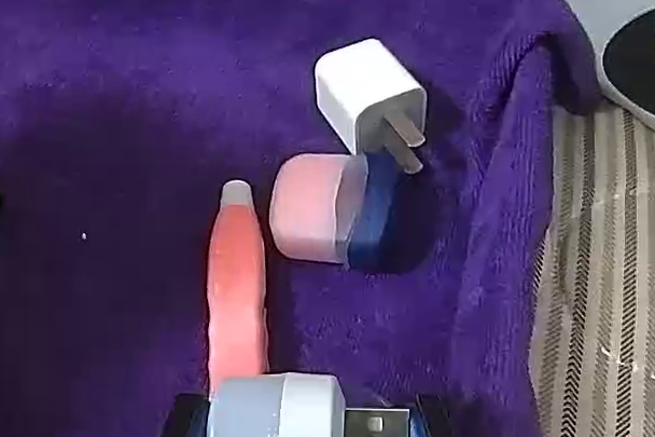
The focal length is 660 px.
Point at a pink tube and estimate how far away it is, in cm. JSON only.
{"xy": [237, 288], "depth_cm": 18.0}
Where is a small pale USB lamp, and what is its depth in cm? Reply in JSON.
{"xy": [277, 433], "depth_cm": 10.6}
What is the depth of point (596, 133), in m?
0.225
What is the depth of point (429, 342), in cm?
17.8
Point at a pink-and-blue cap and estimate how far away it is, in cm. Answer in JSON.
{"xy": [322, 212], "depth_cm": 18.5}
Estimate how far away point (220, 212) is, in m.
0.197
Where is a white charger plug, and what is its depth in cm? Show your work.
Pixel: (367, 98)
Endpoints: (335, 50), (419, 167)
Apparent span = √((419 - 335)² + (167 - 50)²) = 144 px
Real span ≈ 4.7 cm
Depth = focal length × real span / apparent span = 660 × 4.7 / 144 = 21.5 cm
